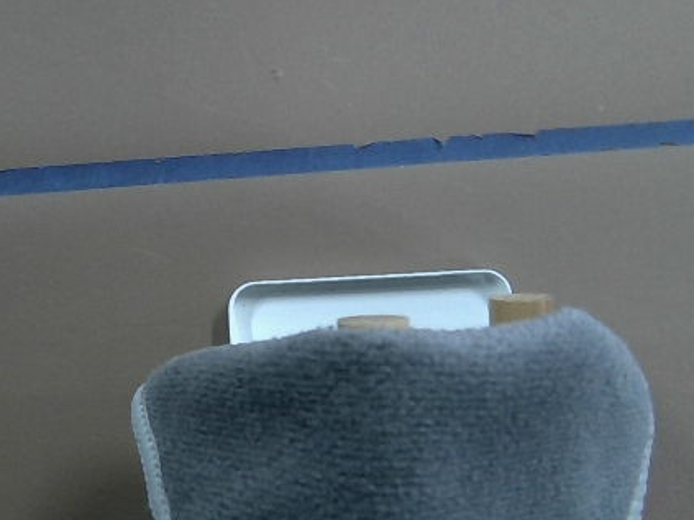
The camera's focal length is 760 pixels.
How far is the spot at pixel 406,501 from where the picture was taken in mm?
162 mm

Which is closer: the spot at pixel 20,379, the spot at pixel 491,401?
The spot at pixel 491,401

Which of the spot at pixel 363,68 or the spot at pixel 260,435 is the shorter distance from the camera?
The spot at pixel 260,435

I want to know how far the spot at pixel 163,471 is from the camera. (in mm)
181 mm

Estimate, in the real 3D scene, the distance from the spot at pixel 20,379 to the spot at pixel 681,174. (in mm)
265 mm

